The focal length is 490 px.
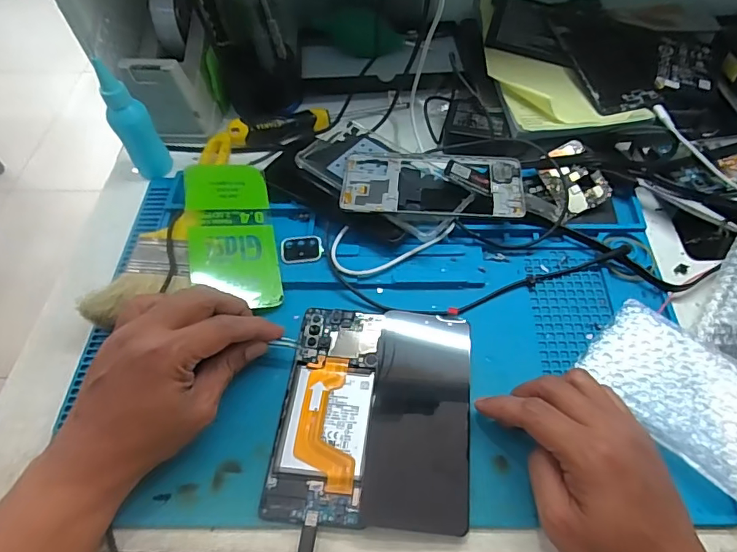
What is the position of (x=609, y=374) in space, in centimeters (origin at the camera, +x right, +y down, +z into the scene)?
(18.2, 7.4, 35.6)

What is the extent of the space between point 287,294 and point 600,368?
25.8cm

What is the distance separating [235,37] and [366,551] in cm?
50.2

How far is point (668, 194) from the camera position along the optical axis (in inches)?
17.22

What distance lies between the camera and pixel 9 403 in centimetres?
38.6

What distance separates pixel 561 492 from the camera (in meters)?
0.281

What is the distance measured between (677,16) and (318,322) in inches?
21.21

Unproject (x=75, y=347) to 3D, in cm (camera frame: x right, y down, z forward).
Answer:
(-23.4, 5.8, 41.0)

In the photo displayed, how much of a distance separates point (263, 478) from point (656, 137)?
479 millimetres

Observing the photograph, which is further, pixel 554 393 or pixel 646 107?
pixel 646 107

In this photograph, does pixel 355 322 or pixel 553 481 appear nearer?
pixel 553 481

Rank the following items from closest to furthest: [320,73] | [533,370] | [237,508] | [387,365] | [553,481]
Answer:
[553,481], [237,508], [533,370], [320,73], [387,365]

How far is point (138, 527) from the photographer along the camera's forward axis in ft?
1.095

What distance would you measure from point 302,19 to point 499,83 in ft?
0.817

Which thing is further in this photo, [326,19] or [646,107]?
[326,19]

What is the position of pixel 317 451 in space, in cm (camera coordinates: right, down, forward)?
(-3.4, 12.1, 34.1)

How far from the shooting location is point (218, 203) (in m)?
0.451

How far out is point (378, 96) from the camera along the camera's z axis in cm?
55.1

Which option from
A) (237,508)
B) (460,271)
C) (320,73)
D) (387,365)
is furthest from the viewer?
(387,365)

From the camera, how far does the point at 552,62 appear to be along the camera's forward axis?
0.504 metres

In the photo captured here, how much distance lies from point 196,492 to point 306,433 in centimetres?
8.2

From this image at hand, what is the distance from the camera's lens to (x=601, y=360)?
363 millimetres

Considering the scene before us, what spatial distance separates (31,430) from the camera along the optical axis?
378mm
